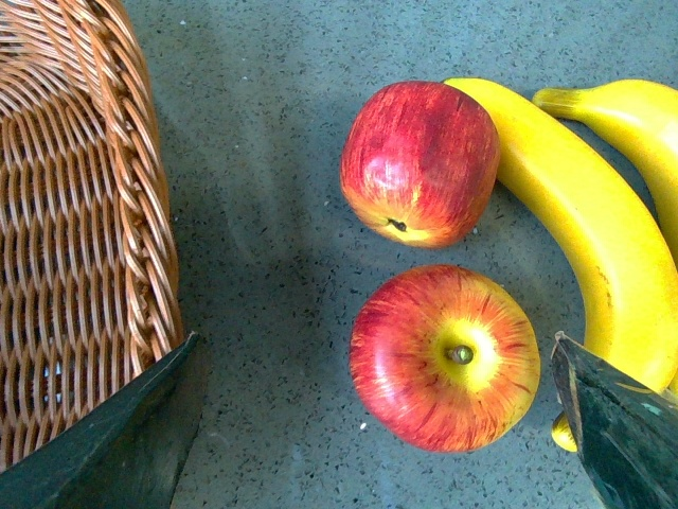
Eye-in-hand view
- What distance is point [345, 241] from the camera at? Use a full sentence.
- The distance from the camera to point [345, 241] comes out to 22.9 centimeters.
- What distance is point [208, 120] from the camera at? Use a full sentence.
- The distance from the camera to point [208, 120] comes out to 24.3 centimeters.
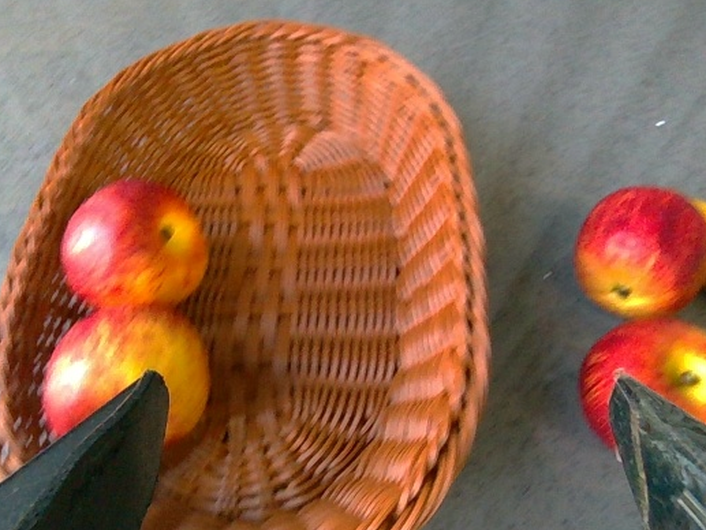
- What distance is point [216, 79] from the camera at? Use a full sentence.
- The distance from the camera to point [216, 79] comes out to 36.4 centimeters.
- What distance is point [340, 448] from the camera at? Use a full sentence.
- The distance from the camera to point [340, 448] comes out to 27.1 centimeters.
